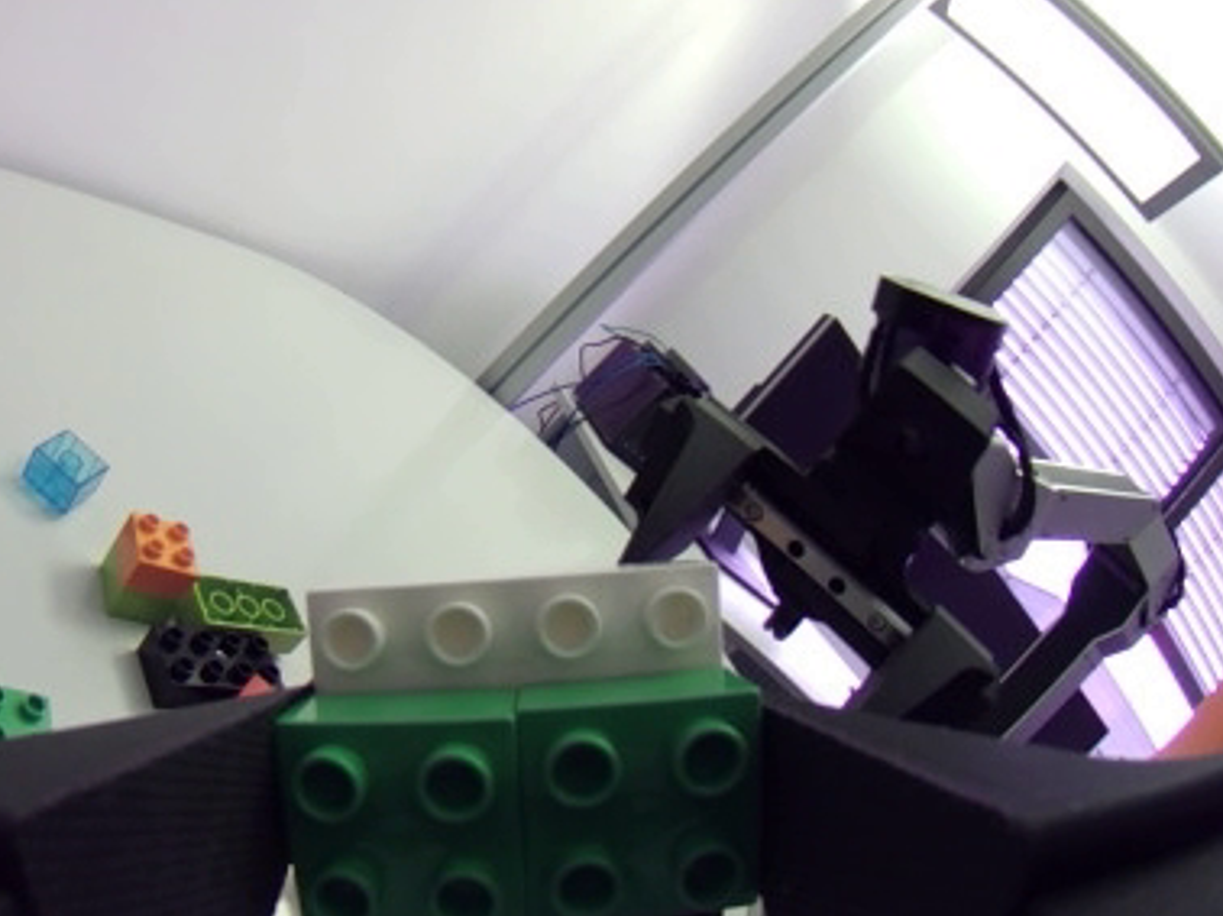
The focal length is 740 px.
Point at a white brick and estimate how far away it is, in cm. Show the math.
Pixel: (519, 629)
Edge pixels: (314, 647), (717, 616)
Span in the image = sqrt((717 - 314)^2 + (647 - 616)^2) = 404 px
True span ≈ 6.4 cm
Distance = focal length * true span / span in the image = 740 * 6.4 / 404 = 11.7 cm
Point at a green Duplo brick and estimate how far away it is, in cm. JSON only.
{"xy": [503, 823], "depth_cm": 9.5}
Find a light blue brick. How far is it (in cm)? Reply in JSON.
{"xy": [66, 467], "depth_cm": 30.8}
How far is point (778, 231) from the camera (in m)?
2.161
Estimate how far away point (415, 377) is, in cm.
92.7
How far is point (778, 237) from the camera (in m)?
2.163
